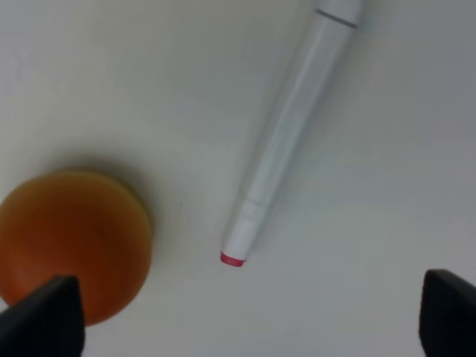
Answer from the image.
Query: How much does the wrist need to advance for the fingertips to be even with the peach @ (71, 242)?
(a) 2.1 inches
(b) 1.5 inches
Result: (a) 2.1 inches
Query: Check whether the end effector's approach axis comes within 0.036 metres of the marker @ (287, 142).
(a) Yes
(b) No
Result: (a) Yes
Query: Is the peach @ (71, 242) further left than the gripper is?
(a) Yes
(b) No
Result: (a) Yes
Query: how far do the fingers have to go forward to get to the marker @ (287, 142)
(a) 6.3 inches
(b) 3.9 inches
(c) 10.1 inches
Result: (b) 3.9 inches
